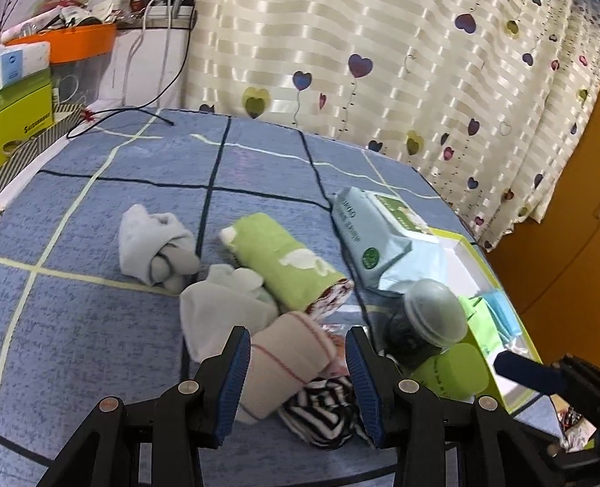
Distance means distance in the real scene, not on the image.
<question>How distant is pixel <364, 278> from pixel <205, 394>?</question>
<answer>23.9cm</answer>
<question>Which object, pixel <210, 91> or pixel <349, 336>, has more distance to the camera?</question>
<answer>Pixel <210, 91></answer>
<question>How far back from the lens is pixel <530, 302>?</question>
<answer>80.1cm</answer>
